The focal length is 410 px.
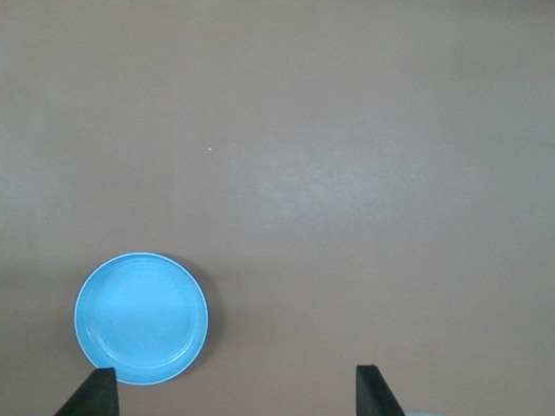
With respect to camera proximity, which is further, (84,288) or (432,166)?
(432,166)

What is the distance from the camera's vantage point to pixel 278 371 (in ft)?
2.008

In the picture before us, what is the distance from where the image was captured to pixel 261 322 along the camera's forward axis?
613 mm

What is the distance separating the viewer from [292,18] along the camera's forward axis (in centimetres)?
62.9

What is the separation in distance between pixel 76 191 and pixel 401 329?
21.30 inches

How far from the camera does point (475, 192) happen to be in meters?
0.632

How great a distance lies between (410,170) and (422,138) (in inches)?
2.02

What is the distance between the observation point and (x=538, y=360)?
629 mm

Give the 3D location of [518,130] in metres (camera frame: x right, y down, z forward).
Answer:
(0.370, -0.119, 0.638)

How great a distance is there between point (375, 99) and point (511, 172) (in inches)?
9.41

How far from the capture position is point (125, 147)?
61.3 centimetres

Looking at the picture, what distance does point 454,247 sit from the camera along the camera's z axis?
0.629 m

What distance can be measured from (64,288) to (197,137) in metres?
0.308

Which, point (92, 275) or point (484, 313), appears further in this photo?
point (484, 313)

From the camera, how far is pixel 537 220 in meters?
0.635

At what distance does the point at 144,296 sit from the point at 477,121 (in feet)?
1.885

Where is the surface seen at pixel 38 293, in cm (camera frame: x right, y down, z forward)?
(-36.7, 13.2, 60.1)

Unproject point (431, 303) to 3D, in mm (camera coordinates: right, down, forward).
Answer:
(237, 147, 625)

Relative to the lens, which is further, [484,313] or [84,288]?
[484,313]

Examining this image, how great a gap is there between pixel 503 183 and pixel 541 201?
67 mm

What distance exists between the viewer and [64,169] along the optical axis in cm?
60.8
